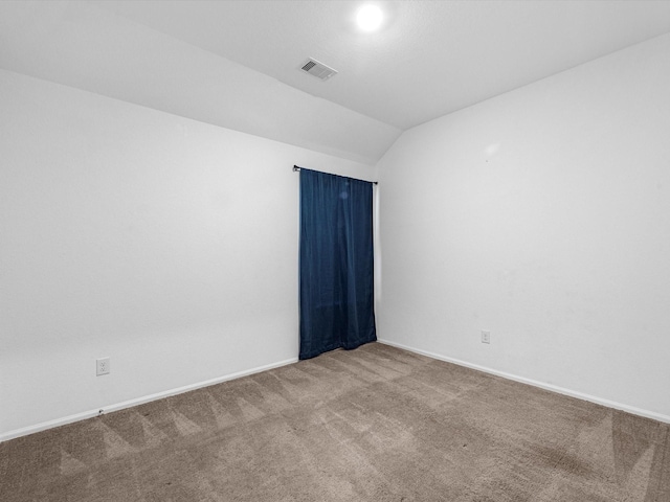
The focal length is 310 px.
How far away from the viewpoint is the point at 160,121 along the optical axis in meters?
2.54

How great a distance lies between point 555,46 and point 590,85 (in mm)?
470

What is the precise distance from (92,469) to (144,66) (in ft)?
8.38

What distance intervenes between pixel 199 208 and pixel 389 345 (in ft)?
8.84

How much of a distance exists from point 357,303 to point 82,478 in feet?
9.28

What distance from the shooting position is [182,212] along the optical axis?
266cm

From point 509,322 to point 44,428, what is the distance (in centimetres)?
365

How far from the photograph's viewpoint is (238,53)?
2285mm

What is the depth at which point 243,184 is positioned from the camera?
302 centimetres

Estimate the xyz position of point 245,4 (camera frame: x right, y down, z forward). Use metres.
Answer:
(-0.52, -1.44, 1.83)

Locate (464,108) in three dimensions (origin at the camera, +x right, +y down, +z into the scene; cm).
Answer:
(133, -147, 320)

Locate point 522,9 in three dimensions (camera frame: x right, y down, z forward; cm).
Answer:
(115, -147, 190)

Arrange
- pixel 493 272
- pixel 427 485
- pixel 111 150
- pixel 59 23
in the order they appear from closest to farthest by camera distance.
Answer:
1. pixel 427 485
2. pixel 59 23
3. pixel 111 150
4. pixel 493 272

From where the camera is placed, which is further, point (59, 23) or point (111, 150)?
point (111, 150)

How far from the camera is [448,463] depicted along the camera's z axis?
170 cm

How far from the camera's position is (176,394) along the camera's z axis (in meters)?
2.58

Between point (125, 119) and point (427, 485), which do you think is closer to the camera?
point (427, 485)

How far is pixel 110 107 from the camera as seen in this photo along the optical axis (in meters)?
2.33

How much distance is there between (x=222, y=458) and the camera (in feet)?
5.80

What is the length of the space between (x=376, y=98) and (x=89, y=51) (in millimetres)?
2232

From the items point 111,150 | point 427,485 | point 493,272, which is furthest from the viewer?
point 493,272

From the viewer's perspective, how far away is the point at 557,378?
257 cm

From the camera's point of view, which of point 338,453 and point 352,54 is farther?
point 352,54
